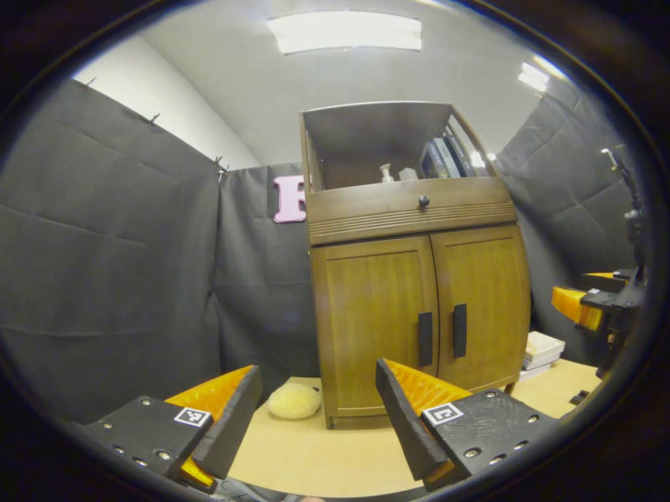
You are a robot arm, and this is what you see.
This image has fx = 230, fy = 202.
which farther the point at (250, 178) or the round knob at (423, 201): point at (250, 178)
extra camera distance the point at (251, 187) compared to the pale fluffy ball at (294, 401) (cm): 75.8
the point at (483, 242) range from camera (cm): 55.1
